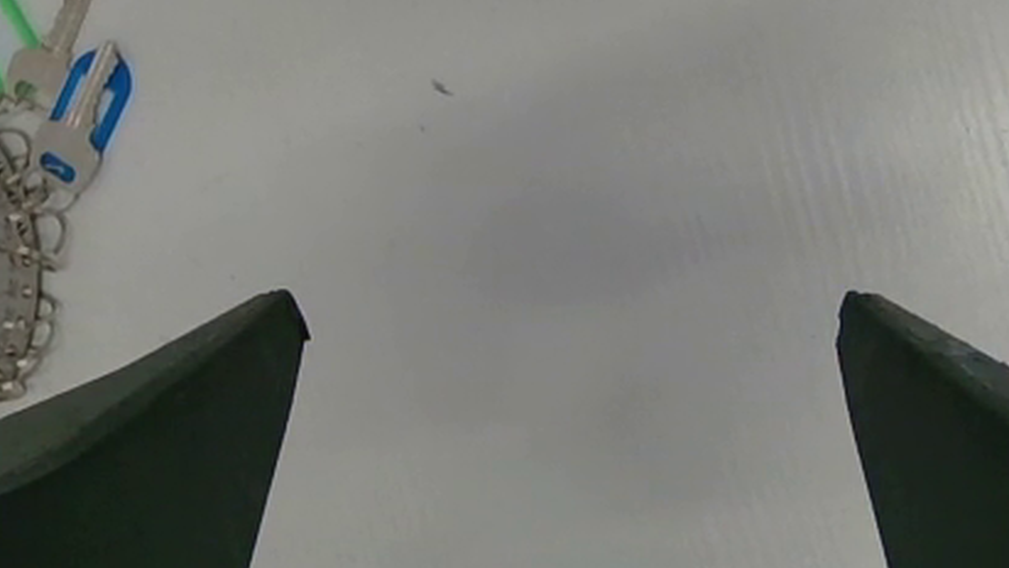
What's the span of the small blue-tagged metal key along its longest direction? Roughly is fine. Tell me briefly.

Estimated 5 cm.

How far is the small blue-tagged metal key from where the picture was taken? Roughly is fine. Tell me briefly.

33 cm, roughly.

